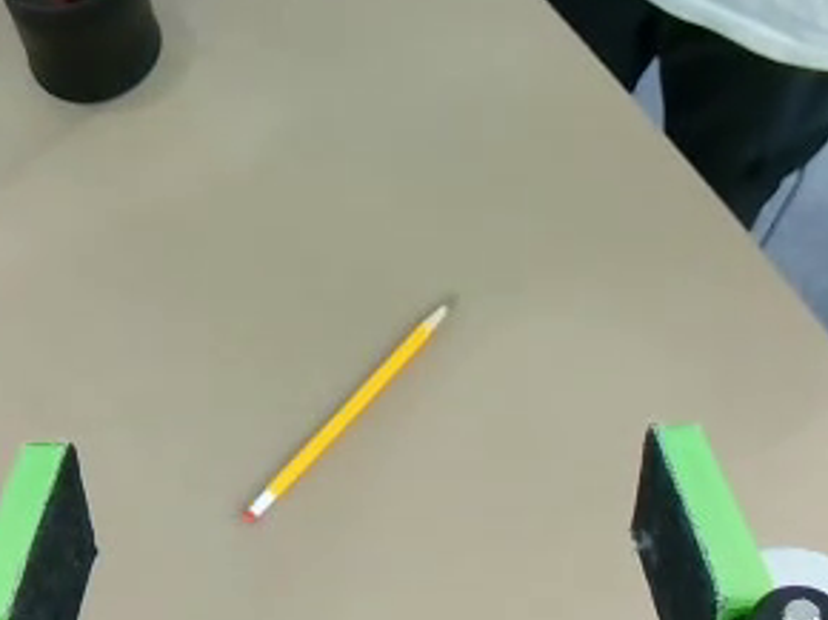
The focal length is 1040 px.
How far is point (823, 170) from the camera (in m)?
1.67
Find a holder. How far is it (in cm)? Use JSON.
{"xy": [81, 7], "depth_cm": 51.9}
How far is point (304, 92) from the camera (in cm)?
60.4
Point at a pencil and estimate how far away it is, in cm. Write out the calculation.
Location: (346, 412)
Endpoints: (245, 522), (450, 303)
Apparent span = sqrt((450 - 245)**2 + (522 - 303)**2) = 300 px
Actual span ~ 15.5 cm
Depth = focal length * actual span / apparent span = 1040 * 15.5 / 300 = 53.7 cm
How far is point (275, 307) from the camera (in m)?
0.55
